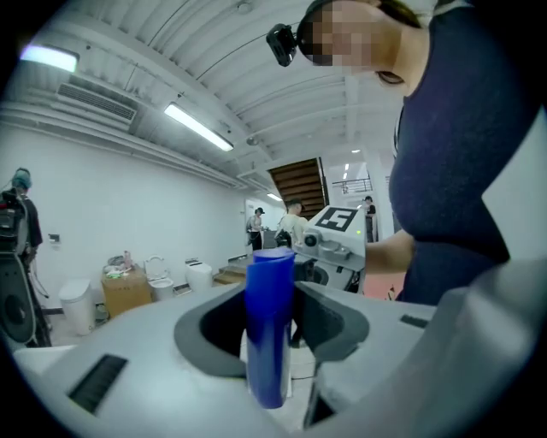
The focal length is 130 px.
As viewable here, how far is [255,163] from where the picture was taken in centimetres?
306.8

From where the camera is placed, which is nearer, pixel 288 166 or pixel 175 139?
pixel 175 139

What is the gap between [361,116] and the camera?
1.555m

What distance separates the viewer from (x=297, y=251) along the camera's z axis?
179 mm

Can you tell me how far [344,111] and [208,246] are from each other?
3.701 meters

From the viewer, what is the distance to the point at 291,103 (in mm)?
1446

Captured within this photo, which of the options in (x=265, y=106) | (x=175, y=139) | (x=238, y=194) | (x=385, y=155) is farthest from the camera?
(x=238, y=194)

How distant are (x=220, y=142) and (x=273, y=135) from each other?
3.213 feet

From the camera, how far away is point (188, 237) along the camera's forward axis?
7.745 ft

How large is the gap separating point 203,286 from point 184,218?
136.5cm

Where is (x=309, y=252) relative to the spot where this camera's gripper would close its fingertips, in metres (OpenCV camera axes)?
(0.042, -0.007, 0.054)

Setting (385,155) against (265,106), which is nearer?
(265,106)

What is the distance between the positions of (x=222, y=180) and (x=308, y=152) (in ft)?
7.430

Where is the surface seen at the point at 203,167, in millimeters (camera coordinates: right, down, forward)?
(-1388, -1025, 2353)

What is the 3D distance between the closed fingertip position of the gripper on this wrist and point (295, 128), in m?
2.471

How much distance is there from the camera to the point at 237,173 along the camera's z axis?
3.502m

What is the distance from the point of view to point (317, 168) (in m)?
2.910

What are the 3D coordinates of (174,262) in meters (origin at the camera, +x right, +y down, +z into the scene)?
(-1.829, 0.842, 2.021)

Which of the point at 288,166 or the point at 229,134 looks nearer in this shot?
the point at 229,134

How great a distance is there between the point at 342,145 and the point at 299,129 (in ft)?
2.969

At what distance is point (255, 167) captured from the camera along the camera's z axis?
2886 millimetres

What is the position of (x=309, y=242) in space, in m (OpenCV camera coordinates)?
(0.049, 0.033, 0.162)

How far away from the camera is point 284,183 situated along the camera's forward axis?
137.30 inches

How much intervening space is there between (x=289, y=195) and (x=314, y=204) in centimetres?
79.8

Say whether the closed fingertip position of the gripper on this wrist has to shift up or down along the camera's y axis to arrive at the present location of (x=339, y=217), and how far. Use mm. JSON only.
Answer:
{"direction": "up", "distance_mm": 53}

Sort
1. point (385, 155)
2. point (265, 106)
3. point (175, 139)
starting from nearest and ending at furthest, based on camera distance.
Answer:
point (265, 106)
point (175, 139)
point (385, 155)

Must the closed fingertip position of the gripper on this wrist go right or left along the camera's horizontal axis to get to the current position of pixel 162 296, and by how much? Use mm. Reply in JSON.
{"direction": "left", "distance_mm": 1532}
